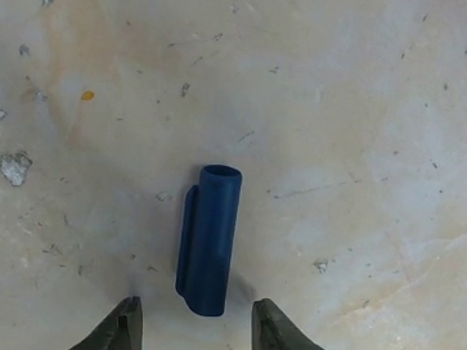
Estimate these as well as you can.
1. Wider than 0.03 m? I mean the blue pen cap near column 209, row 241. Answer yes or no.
No
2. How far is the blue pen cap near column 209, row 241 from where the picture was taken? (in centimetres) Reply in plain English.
From the viewpoint of this photo, the blue pen cap near column 209, row 241 is 13.5 cm away.
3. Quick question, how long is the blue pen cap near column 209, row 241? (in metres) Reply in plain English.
Judging from the image, the blue pen cap near column 209, row 241 is about 0.043 m long.
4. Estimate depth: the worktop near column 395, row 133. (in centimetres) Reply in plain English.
The range from the camera to the worktop near column 395, row 133 is 13.2 cm.
